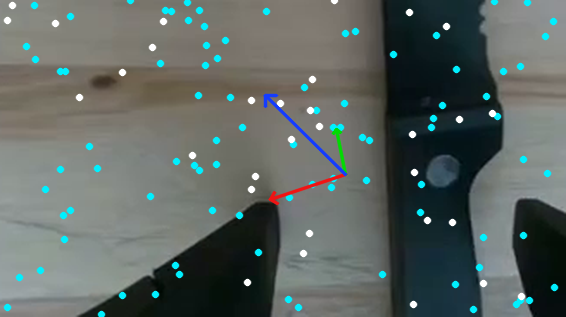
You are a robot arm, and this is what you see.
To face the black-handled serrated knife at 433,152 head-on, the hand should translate 0.006 metres right and 0.019 metres up.
